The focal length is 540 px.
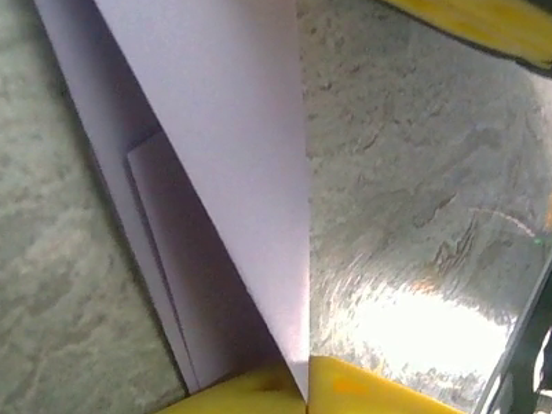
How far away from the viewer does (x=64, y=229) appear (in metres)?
0.062

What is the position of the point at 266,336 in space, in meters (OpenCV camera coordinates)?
(-0.002, 0.022, 0.094)

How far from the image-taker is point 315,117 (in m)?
0.097

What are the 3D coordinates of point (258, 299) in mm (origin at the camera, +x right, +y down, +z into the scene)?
(-3, 15, 87)

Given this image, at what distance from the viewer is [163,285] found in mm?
74

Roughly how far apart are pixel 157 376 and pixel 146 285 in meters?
0.014

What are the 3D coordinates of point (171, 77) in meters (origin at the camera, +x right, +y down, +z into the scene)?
(-0.013, -0.016, 0.066)

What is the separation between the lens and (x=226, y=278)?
0.271 ft

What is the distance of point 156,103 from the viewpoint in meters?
0.065

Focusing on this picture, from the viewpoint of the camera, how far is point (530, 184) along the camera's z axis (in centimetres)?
22.9

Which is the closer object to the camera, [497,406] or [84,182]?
[84,182]

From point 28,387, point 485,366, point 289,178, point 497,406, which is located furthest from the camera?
point 497,406

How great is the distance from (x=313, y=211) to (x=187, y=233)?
0.033 metres

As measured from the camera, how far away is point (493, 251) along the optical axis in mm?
199

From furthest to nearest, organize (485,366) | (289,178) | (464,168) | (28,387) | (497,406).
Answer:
(497,406) → (485,366) → (464,168) → (289,178) → (28,387)

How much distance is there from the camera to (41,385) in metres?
0.063

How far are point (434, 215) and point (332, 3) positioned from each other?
0.241 ft

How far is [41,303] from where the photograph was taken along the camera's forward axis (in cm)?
6.2

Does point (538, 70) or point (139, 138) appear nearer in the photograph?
point (139, 138)

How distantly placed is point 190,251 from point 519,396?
0.244 meters

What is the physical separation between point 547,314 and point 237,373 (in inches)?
9.25

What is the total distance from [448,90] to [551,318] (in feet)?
0.591
